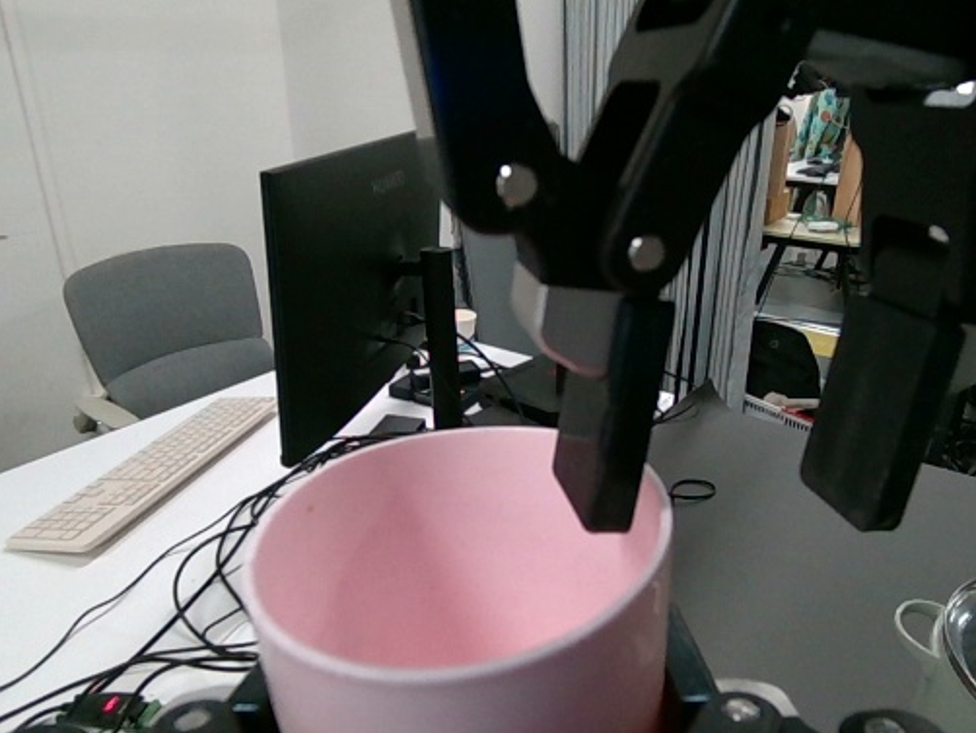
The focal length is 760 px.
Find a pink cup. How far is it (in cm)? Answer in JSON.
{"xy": [465, 646], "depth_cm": 15.6}
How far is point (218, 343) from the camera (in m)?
1.932
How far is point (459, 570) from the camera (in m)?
0.151
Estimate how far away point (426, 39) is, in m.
0.100
